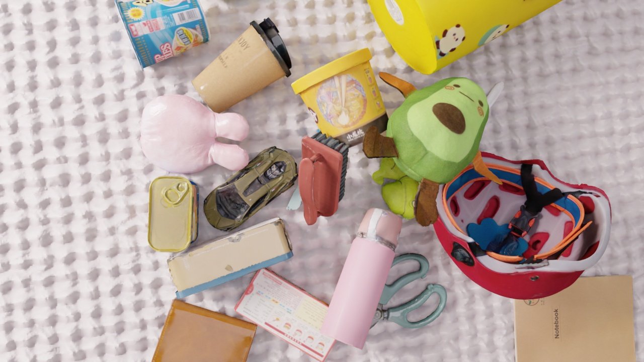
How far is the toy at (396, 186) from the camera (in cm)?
71.6
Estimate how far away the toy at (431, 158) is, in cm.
62.9
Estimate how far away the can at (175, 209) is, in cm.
65.4
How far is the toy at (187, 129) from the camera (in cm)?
65.9
